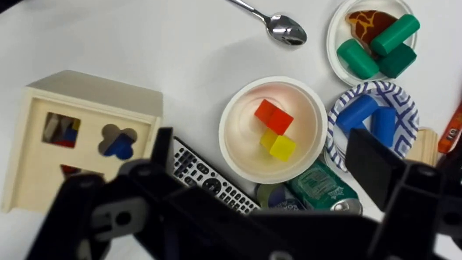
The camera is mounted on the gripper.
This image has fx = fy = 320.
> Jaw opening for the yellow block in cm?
~2.9 cm
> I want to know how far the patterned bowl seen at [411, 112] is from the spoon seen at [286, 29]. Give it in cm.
~22.6 cm
